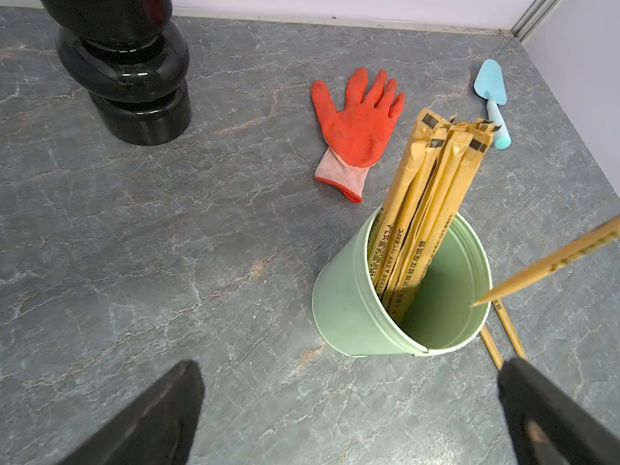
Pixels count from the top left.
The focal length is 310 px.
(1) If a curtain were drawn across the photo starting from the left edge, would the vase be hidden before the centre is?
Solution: Yes.
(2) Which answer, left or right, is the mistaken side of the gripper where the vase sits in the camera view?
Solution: Right.
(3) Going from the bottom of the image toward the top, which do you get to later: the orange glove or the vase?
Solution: The vase.
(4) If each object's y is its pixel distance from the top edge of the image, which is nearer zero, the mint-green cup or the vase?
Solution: The vase.
